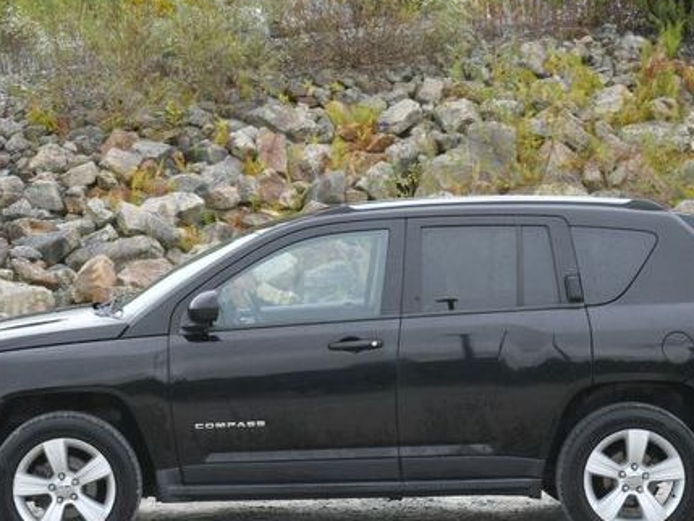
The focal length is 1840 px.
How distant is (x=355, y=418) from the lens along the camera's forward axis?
871cm

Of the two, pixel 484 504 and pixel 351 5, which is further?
pixel 351 5

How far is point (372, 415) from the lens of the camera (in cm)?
871

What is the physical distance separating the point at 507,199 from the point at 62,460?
2541 millimetres

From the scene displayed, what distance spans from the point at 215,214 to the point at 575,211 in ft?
28.6

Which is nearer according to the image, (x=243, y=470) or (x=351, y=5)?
(x=243, y=470)

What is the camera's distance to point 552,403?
873 centimetres

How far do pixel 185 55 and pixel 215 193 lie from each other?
108 inches

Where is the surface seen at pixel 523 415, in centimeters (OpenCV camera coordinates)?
(84, 73, 873)

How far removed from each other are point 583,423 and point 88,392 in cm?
235

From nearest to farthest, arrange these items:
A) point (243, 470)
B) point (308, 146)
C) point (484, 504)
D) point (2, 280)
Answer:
1. point (243, 470)
2. point (484, 504)
3. point (2, 280)
4. point (308, 146)

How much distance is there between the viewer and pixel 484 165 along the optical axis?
703 inches

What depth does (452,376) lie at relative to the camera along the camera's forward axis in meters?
8.72

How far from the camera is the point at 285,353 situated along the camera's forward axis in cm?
871

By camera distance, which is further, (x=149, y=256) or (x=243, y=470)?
(x=149, y=256)

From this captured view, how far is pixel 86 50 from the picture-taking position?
64.8 feet

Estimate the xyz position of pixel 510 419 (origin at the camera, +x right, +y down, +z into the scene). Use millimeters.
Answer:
(775, 756, 8733)

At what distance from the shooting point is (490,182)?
17.6 meters

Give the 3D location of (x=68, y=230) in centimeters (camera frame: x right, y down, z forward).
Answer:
(-250, -27, 1659)

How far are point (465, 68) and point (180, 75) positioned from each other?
10.3 ft

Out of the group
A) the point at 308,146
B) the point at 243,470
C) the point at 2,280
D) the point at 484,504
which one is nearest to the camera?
the point at 243,470

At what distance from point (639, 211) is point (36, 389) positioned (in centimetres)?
306

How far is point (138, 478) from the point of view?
8647 millimetres
